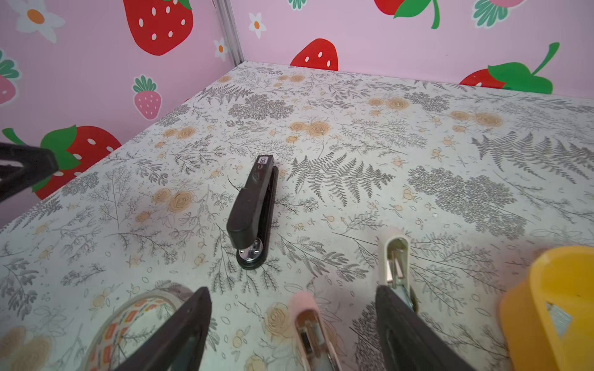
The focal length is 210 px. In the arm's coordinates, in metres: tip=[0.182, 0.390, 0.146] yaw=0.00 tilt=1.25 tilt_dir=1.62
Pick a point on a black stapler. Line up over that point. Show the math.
Black stapler: pixel (250, 217)
Where the gripper would land: (307, 337)
Offset right in the picture ≈ -0.052 m
Offset up in the picture ≈ 0.096 m
Picture right, in the arm's axes = (cos(yaw), sin(yaw)) = (cos(0.00), sin(0.00)) = (1.000, 0.000)
Picture up, in the arm's axes = (-sin(yaw), cos(yaw)) = (0.000, 1.000)
Move = offset right × picture right + offset up × picture up = -0.052 × (1.000, 0.000) + 0.096 × (0.000, 1.000) = (-0.052, 0.096) m
Target = tip + move = (0.182, 0.390) + (-0.052, 0.096) = (0.130, 0.486) m
Distance to move = √((-0.052)² + 0.096²) = 0.109 m
Lined up already (within 0.02 m)? 0.109 ≥ 0.02, so no
